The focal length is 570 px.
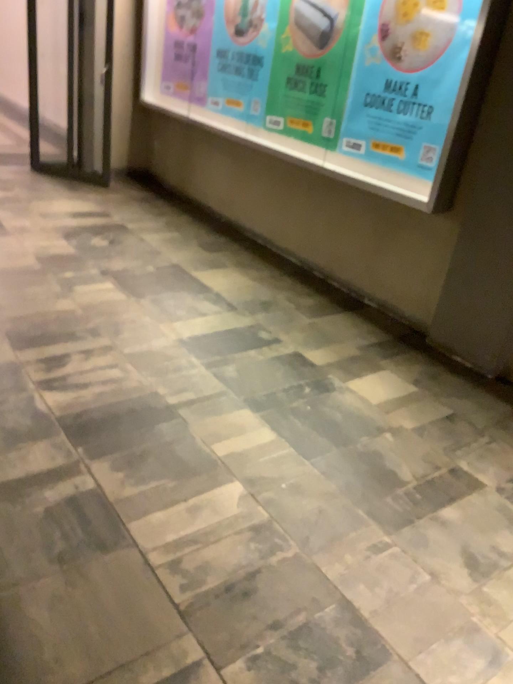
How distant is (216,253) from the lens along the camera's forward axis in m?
4.12

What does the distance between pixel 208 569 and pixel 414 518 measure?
0.79 meters

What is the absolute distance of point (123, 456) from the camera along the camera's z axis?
2.13 m

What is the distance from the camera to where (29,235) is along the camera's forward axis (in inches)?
149

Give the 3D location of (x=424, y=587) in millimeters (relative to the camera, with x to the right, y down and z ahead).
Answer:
(533, 797, 1804)

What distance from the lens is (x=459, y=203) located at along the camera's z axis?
10.3ft

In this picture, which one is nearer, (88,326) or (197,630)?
(197,630)

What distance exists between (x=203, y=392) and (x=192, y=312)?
2.54ft

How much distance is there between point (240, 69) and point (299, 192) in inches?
46.4

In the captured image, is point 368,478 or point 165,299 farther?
point 165,299

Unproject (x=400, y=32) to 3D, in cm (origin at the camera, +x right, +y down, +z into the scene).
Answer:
(83, -174, 329)

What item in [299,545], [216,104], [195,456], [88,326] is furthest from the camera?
[216,104]

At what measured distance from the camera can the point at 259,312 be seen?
337cm

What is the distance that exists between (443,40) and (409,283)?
136 cm

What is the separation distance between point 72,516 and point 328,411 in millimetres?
1211

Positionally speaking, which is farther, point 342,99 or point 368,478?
point 342,99

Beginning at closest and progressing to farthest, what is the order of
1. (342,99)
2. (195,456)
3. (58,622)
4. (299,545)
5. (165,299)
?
(58,622) < (299,545) < (195,456) < (165,299) < (342,99)

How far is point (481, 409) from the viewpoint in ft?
9.25

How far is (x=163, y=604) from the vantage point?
1614 millimetres

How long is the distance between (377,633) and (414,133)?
268 centimetres

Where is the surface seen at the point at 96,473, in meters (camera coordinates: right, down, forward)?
(-0.56, 0.49, 2.02)

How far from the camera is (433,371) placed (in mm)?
3115

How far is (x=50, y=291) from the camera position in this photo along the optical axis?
3.23m
